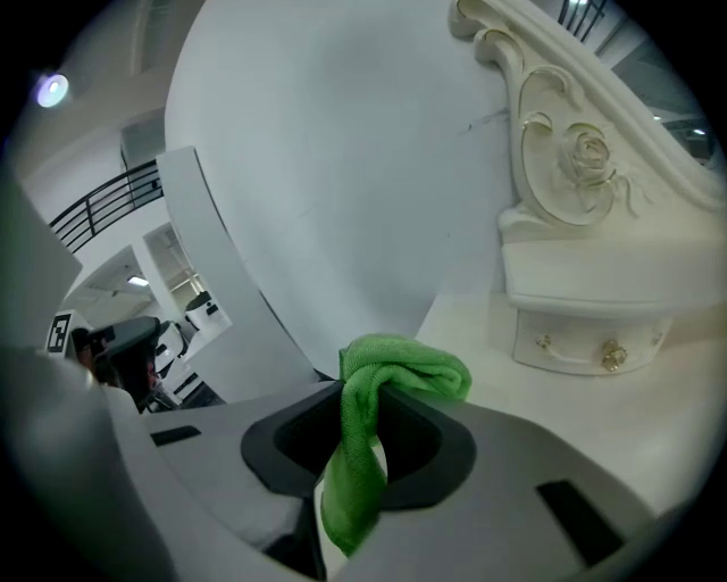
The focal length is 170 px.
### From the camera's point of view, is the green cloth at 374,438 or the surface at 226,358 farther away?
The surface at 226,358

### From the camera's point of view, is the surface at 479,205 or the surface at 283,224 farther away?
The surface at 283,224

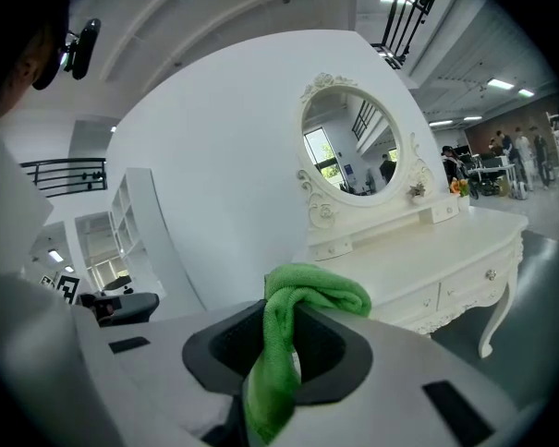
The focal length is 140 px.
### From the camera's point of view, is the surface at 242,323 or the green cloth at 288,332 farther away?
The green cloth at 288,332

### From the camera's point of view, is the surface at 406,283 or the surface at 280,157 farther away?
The surface at 280,157

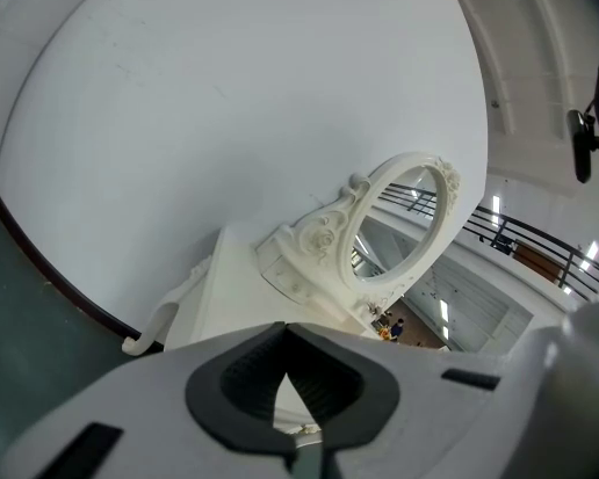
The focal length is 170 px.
### From the camera's point of view, is the table at 219,298 or the surface at 181,285 farther away?
The surface at 181,285

### From the camera's point of view, is the surface at 437,295 or the surface at 307,142 farther away?
The surface at 437,295

